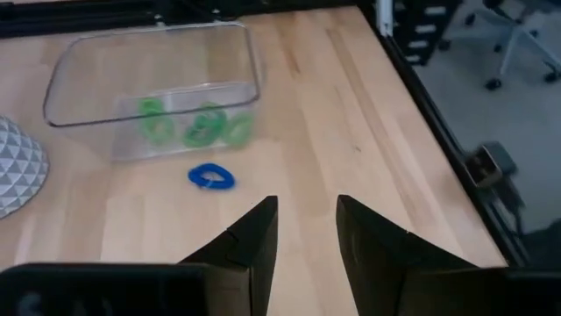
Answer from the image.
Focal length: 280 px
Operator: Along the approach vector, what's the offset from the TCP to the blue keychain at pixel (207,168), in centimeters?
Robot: approx. 26.5 centimeters
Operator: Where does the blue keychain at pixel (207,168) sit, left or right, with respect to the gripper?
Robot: left
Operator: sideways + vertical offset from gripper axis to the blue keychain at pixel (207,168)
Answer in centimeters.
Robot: left by 11.5 centimeters / down by 8.6 centimeters
